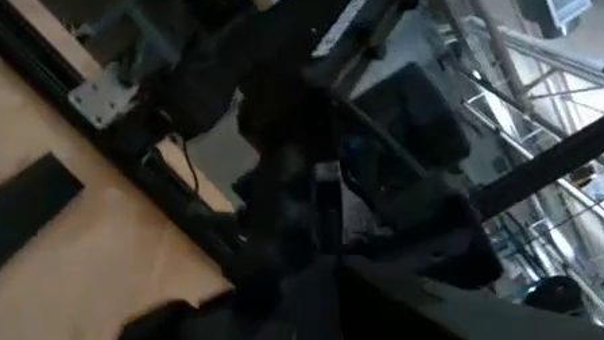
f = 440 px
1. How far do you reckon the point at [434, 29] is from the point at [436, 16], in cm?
~12.5 cm
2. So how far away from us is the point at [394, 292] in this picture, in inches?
~2.9 in
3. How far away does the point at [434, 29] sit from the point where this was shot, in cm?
~493.4 cm
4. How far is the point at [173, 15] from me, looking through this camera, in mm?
~3287 mm
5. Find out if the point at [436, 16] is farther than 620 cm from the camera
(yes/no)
no
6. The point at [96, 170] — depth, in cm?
~49.4 cm
